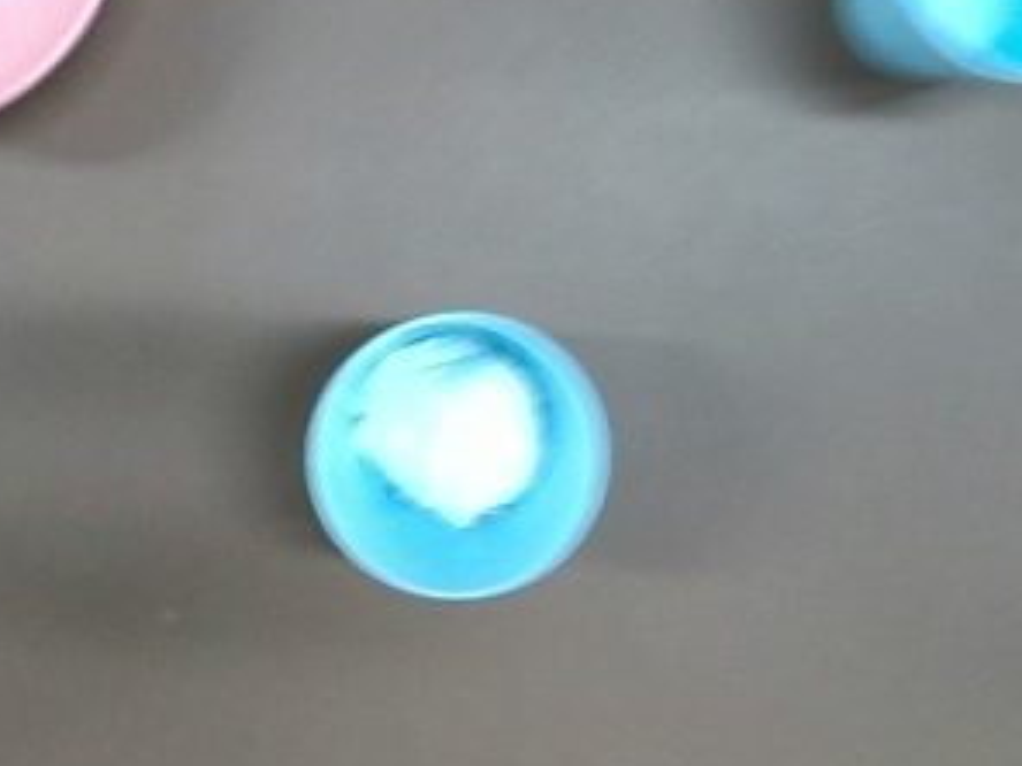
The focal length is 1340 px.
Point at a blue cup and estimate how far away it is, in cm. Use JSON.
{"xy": [460, 433], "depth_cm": 40.7}
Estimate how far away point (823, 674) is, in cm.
43.6
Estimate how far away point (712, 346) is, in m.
0.428
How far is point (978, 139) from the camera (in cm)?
42.1
